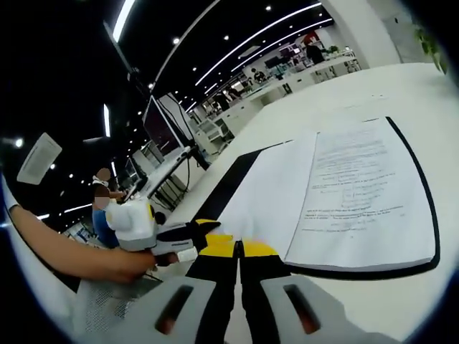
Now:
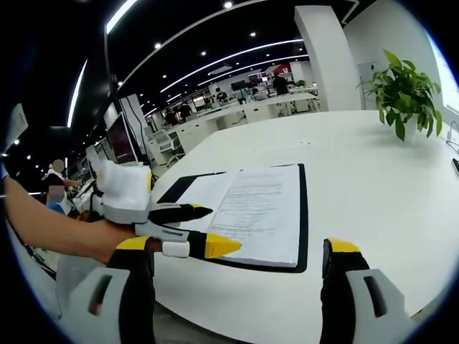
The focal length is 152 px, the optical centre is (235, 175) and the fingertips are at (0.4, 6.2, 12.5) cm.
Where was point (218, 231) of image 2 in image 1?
[321, 222]
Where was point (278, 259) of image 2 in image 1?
[417, 256]
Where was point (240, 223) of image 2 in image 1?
[350, 203]
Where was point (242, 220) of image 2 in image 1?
[351, 198]
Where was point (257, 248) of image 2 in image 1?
[389, 242]
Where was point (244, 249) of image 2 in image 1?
[372, 247]
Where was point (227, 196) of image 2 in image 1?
[315, 165]
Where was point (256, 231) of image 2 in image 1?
[380, 213]
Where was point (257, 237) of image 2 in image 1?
[384, 223]
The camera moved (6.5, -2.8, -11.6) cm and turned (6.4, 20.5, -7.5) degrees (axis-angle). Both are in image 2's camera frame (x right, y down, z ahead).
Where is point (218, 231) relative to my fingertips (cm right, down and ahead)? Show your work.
Match in image 1: (321, 222)
Lens distortion: too large to triangulate
Depth by eye: about 28.6 cm
Right of the camera: about -3.3 cm
Down from the camera: about 11.1 cm
Offset = (right, down, depth) - fingertips = (-3.3, 11.1, 28.6) - (0.4, 6.2, 12.5) = (-3.7, 4.9, 16.1) cm
Between the fingers? no
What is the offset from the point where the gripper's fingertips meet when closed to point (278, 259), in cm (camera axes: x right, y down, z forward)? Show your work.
Match in image 1: (417, 256)
Lens distortion: too large to triangulate
Depth by eye: about 19.5 cm
Right of the camera: about 6.5 cm
Down from the camera: about 12.5 cm
Offset = (right, down, depth) - fingertips = (6.5, 12.5, 19.5) - (0.4, 6.2, 12.5) = (6.1, 6.3, 7.0) cm
Between the fingers? no
